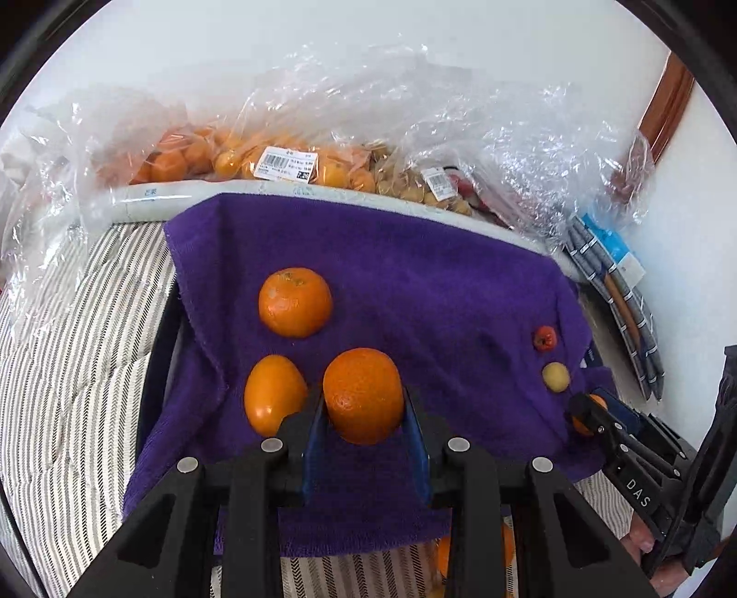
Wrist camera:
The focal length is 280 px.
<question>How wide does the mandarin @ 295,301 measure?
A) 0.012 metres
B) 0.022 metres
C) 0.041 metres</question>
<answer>C</answer>
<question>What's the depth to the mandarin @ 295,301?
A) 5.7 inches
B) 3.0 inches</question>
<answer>A</answer>
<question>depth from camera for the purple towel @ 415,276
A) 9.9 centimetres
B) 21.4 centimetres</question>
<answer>B</answer>
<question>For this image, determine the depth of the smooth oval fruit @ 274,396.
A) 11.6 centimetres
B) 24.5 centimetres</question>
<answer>A</answer>
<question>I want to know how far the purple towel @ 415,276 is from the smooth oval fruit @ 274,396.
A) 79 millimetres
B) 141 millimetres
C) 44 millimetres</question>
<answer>B</answer>
